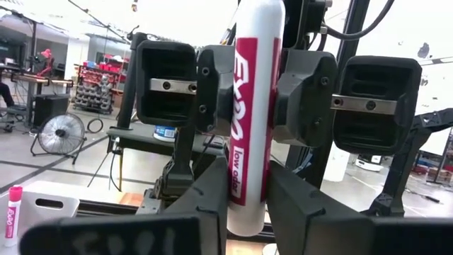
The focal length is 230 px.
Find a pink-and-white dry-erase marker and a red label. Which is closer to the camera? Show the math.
Pink-and-white dry-erase marker: at (16, 190), depth ≈ 41.6 cm
Red label: at (245, 43), depth ≈ 8.3 cm
Comparison: 8.3 < 41.6
Closer to the camera: red label
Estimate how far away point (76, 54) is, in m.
4.552
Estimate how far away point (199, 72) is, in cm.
14.9
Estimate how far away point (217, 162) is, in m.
0.102
